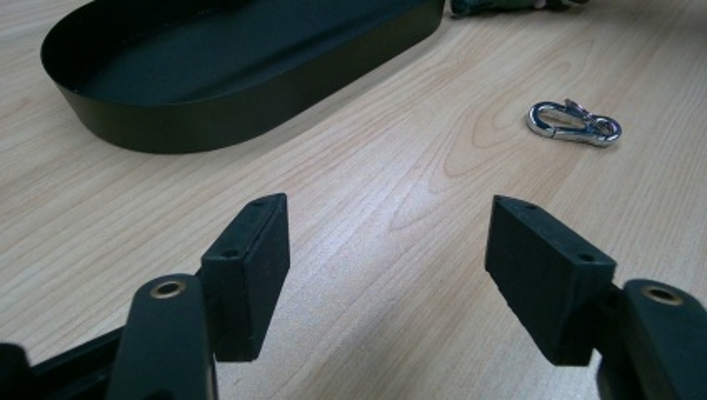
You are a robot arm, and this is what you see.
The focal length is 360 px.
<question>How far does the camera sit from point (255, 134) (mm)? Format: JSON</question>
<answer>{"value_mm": 197}</answer>
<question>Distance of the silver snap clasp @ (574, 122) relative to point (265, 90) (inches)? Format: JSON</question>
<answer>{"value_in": 6.8}</answer>
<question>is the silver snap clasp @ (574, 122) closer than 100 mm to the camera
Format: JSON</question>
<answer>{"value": false}</answer>
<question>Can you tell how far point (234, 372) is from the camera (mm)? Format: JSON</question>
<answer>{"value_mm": 123}</answer>
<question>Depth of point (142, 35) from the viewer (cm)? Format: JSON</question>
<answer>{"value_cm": 26.1}</answer>
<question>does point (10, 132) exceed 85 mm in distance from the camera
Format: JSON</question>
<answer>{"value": true}</answer>
